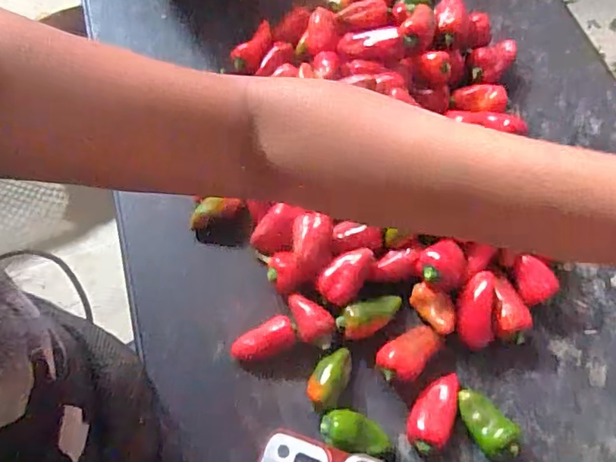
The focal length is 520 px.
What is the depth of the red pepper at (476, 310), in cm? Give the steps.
Edge pixels: (476, 273), (476, 349)
True span: about 9.0 cm
Span in the image = 349 - 273 = 76 px
Depth = focal length * true span / span in the image = 520 * 9.0 / 76 = 61.6 cm
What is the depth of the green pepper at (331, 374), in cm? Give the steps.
Edge pixels: (346, 348), (314, 406)
True span: about 7.4 cm
Span in the image = sqrt((346 - 314)^2 + (406 - 348)^2) = 66 px
Depth = focal length * true span / span in the image = 520 * 7.4 / 66 = 58.3 cm
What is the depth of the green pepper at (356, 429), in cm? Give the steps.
Edge pixels: (320, 422), (392, 446)
True span: about 8.1 cm
Span in the image = sqrt((392 - 320)^2 + (446 - 422)^2) = 76 px
Depth = focal length * true span / span in the image = 520 * 8.1 / 76 = 55.4 cm
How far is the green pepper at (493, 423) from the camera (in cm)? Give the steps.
Edge pixels: (458, 394), (518, 451)
True span: about 8.9 cm
Span in the image = sqrt((518 - 458)^2 + (451 - 394)^2) = 83 px
Depth = focal length * true span / span in the image = 520 * 8.9 / 83 = 55.8 cm
